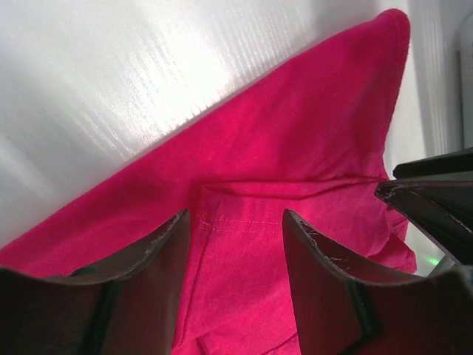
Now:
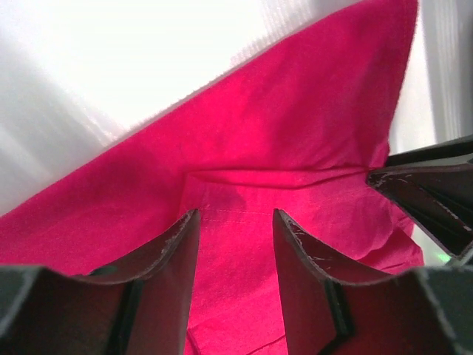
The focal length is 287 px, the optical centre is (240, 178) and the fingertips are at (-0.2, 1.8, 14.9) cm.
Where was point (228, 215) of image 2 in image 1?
[239, 225]
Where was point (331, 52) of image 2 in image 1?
[332, 72]
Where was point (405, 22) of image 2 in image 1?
[399, 44]
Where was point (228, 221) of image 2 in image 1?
[238, 231]
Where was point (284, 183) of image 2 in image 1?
[291, 193]
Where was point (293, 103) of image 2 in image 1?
[299, 118]
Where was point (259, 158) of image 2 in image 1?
[267, 170]
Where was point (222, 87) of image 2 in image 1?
[234, 104]
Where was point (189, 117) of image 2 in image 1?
[204, 132]
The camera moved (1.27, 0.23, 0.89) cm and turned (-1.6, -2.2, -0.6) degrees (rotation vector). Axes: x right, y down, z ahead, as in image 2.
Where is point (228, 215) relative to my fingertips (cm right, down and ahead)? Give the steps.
Match in image 1: (239, 225)
Lens distortion: small
Without the rotation = (239, 225) rotated by (1.6, 2.2, 0.6) degrees = (250, 217)
Disparity in x = 250 − 228 = 22 px
Pixels from centre = 250 − 240 = 10 px
Depth = (focal length × move right − pixels from centre × move ahead) / disparity = (287 × 1.27 − 10 × 0.89) / 22 = (364.49 − 8.9) / 22 = 355.59 / 22 = 16.2 cm
Right of the camera = (x − centre x) × depth / focal length = (228 − 240) × 16.2 / 287 = -0.7 cm
Down from the camera = (y − centre y) × depth / focal length = (215 − 178) × 16.2 / 287 = 2.1 cm
Offset = (right, down, depth) − fingertips = (-0.7, 2.1, 16.2) − (-0.2, 1.8, 14.9) = (-0.5, 0.3, 1.3) cm
Between the fingers? maybe
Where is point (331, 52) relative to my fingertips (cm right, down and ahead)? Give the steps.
Match in image 1: (332, 72)
Lens distortion: small
Without the rotation = (332, 72) rotated by (1.6, 2.2, 0.6) degrees = (347, 62)
Disparity in x = 347 − 331 = 16 px
Pixels from centre = 347 − 240 = 107 px
Depth = (focal length × move right − pixels from centre × move ahead) / disparity = (287 × 1.27 − 107 × 0.89) / 16 = (364.49 − 95.23) / 16 = 269.26 / 16 = 16.8 cm
Right of the camera = (x − centre x) × depth / focal length = (331 − 240) × 16.8 / 287 = 5.3 cm
Down from the camera = (y − centre y) × depth / focal length = (52 − 178) × 16.8 / 287 = -7.4 cm
Offset = (right, down, depth) − fingertips = (5.3, -7.4, 16.8) − (-0.2, 1.8, 14.9) = (5.5, -9.2, 1.9) cm
Between the fingers? no
